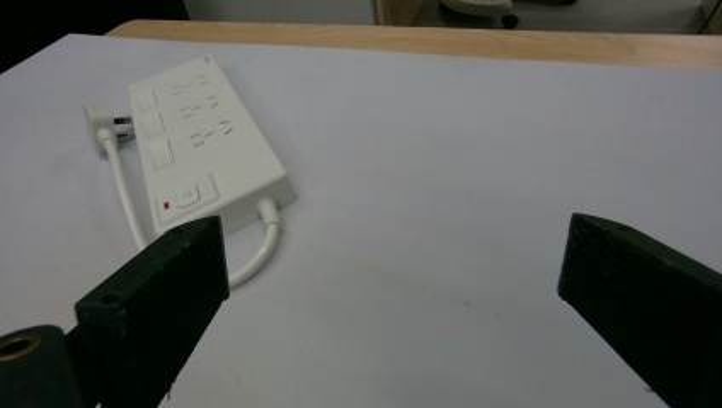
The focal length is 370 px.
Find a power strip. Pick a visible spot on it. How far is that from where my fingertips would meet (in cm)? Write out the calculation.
Where the fingertips would meet: pixel (389, 225), depth ≈ 11.2 cm
Power strip: pixel (213, 169), depth ≈ 24.5 cm
Ahead = object depth − fingertip depth = 24.5 − 11.2 = 13.3 cm
Right of the fingertips ≈ -10.6 cm
Down from the fingertips ≈ -2.9 cm
Distance = √(ahead² + right² + down²) = √(13.3² + (-10.6)² + (-2.9)²) = 17.3 cm
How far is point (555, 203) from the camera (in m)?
0.216
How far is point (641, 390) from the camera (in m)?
0.150
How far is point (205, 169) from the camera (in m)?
0.246
